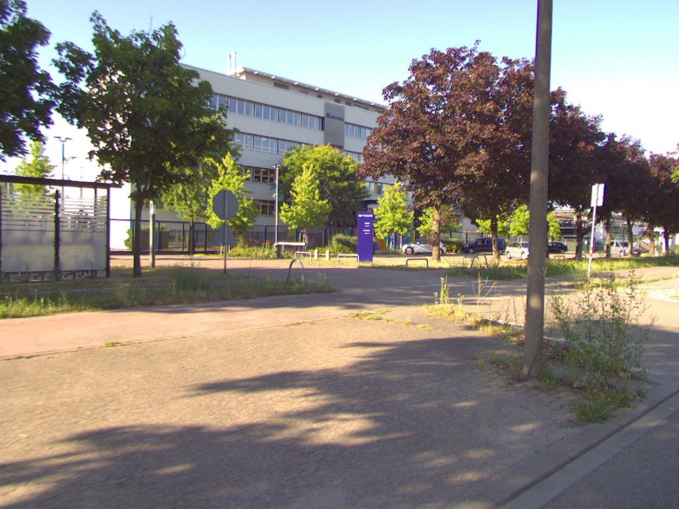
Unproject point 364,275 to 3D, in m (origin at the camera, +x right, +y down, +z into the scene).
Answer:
(0.82, 0.68, 16.44)

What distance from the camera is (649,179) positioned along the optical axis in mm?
41821

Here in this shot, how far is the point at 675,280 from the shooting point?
64.7ft

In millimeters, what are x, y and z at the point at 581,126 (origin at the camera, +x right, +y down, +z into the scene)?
(16384, -8348, 33989)

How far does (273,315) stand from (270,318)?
37 centimetres

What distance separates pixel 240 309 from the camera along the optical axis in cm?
890

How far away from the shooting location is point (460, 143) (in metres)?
23.7

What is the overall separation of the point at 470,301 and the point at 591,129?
33.3 meters

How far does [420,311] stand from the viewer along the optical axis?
941cm

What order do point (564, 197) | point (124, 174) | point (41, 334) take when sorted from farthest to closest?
point (564, 197)
point (124, 174)
point (41, 334)

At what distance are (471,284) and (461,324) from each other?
6880 mm

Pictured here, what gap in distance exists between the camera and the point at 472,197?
31.6 meters

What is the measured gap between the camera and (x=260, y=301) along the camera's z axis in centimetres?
971

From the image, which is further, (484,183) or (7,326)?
(484,183)

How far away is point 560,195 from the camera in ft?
111

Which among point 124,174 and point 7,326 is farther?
point 124,174

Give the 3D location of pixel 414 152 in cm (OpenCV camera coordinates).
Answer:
(352, -463, 2319)

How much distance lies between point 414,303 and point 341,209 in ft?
144

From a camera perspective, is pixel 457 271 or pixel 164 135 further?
pixel 457 271

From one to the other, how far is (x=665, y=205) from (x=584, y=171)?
22598 mm

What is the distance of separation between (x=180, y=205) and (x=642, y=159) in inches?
1607

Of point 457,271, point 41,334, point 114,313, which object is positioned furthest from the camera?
point 457,271

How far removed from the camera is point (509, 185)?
29.9 meters
